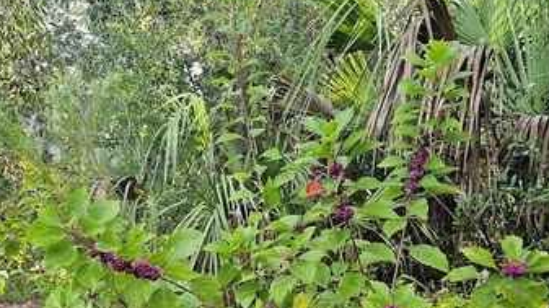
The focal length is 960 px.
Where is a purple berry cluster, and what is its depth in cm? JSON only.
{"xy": [126, 266], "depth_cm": 196.3}
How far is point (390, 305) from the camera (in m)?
2.029
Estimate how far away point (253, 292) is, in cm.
225.3
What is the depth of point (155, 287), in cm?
199.6
